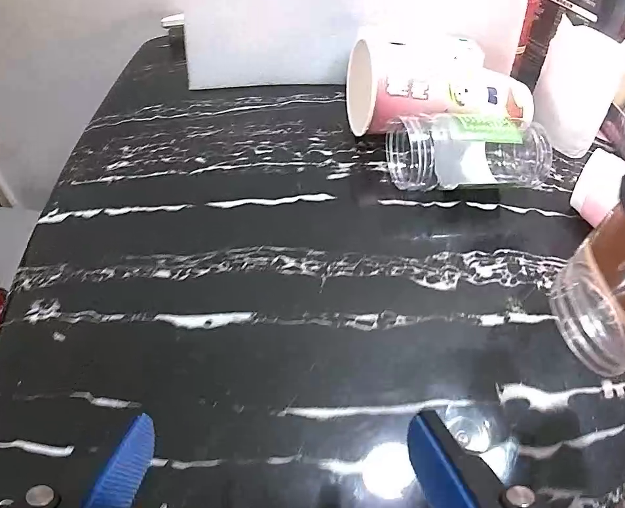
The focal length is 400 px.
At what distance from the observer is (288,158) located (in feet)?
1.079

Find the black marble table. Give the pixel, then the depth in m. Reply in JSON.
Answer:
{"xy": [257, 288], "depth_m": 0.249}

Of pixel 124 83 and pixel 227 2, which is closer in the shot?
pixel 227 2

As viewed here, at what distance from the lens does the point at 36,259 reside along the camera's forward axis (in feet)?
0.858

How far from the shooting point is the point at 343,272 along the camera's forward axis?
0.845 feet

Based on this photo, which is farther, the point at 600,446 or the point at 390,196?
the point at 390,196

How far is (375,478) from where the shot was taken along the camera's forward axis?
0.179 meters

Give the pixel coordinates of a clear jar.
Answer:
(470,153)

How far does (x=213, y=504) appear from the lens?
0.168m

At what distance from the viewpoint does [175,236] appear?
27.4 cm

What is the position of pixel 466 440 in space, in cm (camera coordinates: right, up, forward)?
(8.6, -9.8, 19.1)

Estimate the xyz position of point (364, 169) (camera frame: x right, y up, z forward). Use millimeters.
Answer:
(43, 69, 322)

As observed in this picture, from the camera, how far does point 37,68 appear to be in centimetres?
53.8

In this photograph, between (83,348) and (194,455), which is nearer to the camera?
(194,455)

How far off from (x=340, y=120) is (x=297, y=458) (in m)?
0.295

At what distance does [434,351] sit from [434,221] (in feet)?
0.341

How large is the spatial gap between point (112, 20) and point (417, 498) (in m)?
0.702

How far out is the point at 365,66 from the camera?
0.315 metres

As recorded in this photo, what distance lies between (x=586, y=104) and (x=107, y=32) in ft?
2.162
